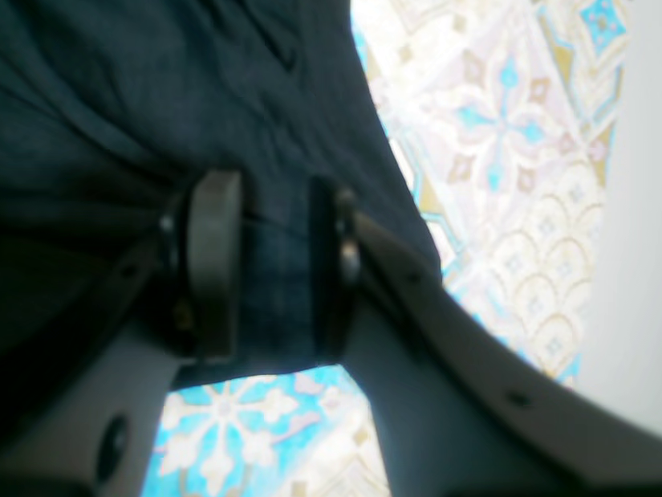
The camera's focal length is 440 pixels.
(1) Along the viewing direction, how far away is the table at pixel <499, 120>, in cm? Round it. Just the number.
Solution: 22
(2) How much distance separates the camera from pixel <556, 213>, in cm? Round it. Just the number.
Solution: 25
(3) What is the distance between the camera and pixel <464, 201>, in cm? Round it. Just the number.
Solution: 22
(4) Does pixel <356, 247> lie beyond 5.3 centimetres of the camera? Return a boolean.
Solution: true
